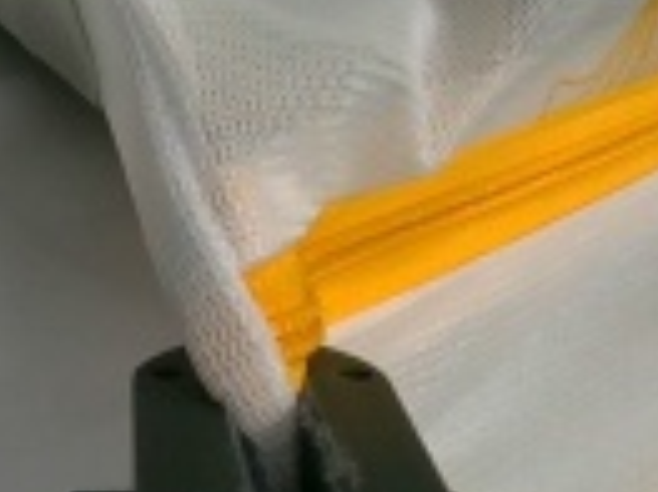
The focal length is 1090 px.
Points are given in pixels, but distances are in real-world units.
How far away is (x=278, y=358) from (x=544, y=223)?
78mm

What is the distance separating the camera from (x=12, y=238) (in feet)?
0.497

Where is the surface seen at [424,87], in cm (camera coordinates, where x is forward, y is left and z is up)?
(14.9, -1.2, 2.0)

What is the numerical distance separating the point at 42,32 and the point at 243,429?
71mm

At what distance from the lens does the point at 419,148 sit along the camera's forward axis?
0.148m

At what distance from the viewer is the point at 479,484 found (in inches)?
6.03

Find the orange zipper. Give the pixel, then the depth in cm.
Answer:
(655,117), 18.8 cm

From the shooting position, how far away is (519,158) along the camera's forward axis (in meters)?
0.169

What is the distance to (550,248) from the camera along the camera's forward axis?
0.552 ft

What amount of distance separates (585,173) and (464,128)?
0.077 ft

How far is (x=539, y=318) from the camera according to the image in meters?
0.163

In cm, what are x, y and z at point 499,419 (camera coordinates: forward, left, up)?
(15.5, -2.3, -2.4)

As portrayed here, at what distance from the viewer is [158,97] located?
0.350 feet

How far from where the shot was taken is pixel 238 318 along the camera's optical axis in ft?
0.324

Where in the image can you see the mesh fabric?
(273, 389)
